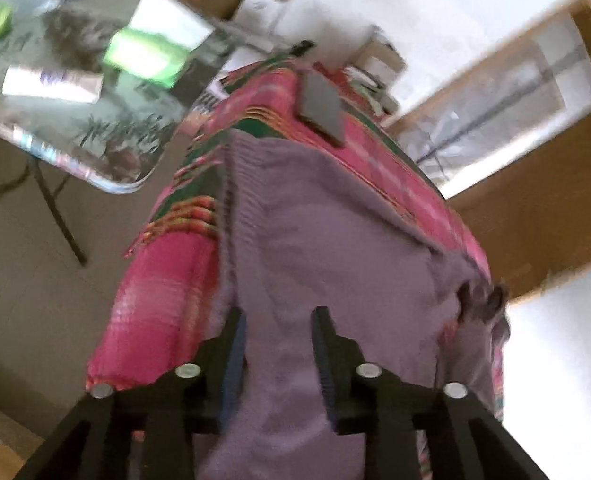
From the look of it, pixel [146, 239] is 0.189m from the camera.
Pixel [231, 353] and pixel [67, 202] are 0.911m apart.
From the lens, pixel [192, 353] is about 0.145m away.
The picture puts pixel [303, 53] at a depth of 1.141m.
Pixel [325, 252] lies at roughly 0.229m from the camera.
